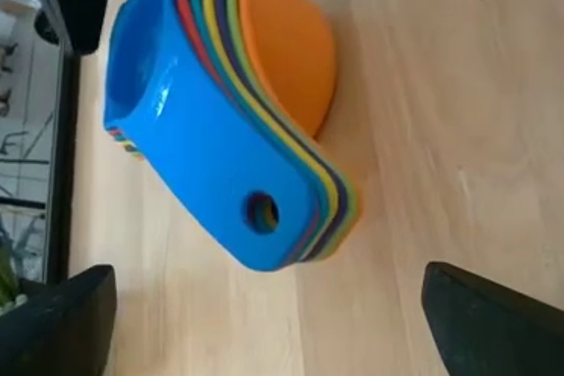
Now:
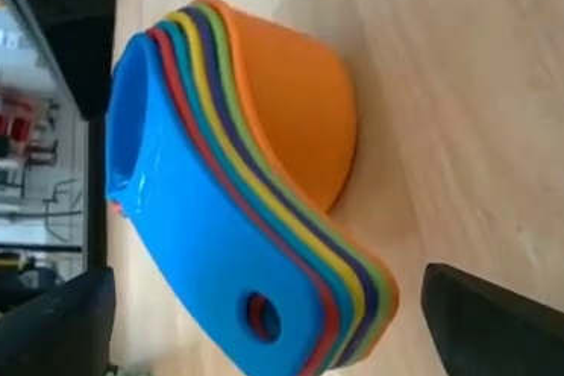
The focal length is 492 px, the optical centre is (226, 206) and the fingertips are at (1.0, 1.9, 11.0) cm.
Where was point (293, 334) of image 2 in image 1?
[288, 226]
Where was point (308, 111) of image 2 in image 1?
[298, 62]
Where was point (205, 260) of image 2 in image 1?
[214, 170]
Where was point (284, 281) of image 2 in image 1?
[285, 181]
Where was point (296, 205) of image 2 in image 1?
[289, 128]
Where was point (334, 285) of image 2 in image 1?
[318, 189]
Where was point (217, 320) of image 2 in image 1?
[221, 220]
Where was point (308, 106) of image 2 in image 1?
[299, 58]
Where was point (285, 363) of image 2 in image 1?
[278, 251]
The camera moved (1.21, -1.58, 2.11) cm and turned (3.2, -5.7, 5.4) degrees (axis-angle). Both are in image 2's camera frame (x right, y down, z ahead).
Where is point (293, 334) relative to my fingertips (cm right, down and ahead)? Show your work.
Match in image 1: (288, 226)
Lens distortion: small
Corrected for the turn = (288, 226) rotated by (-3.2, 5.7, -5.4) degrees = (342, 246)
Disparity in y = 246 - 334 = -88 px
Pixels from centre = 246 - 206 = 40 px
Depth = (focal length * move down - pixels from centre * move ahead) / disparity = (492 * (-1.58) - 40 * 2.11) / (-88) = (-777.36 - 84.4) / (-88) = -861.76 / (-88) = 9.8 cm
Right of the camera = (x - centre x) * depth / focal length = (293 - 226) * 9.8 / 492 = 1.3 cm
Down from the camera = (y - centre y) * depth / focal length = (334 - 206) * 9.8 / 492 = 2.5 cm
Offset = (right, down, depth) - fingertips = (1.3, 2.5, 9.8) - (1.0, 1.9, 11.0) = (0.3, 0.6, -1.2) cm
If I closed now, would that point be between the fingertips? yes
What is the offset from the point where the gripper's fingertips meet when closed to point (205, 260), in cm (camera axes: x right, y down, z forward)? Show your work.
Match in image 1: (214, 170)
Lens distortion: small
Corrected for the turn = (214, 170) rotated by (-3.2, 5.7, -5.4) degrees = (261, 196)
Disparity in y = 196 - 260 = -64 px
Pixels from centre = 196 - 206 = -10 px
Depth = (focal length * move down - pixels from centre * move ahead) / disparity = (492 * (-1.58) - (-10) * 2.11) / (-64) = (-777.36 - (-21.1)) / (-64) = -756.26 / (-64) = 11.8 cm
Right of the camera = (x - centre x) * depth / focal length = (205 - 226) * 11.8 / 492 = -0.5 cm
Down from the camera = (y - centre y) * depth / focal length = (260 - 206) * 11.8 / 492 = 1.3 cm
Offset = (right, down, depth) - fingertips = (-0.5, 1.3, 11.8) - (1.0, 1.9, 11.0) = (-1.5, -0.6, 0.8) cm
If I closed now, would that point be between the fingertips? maybe
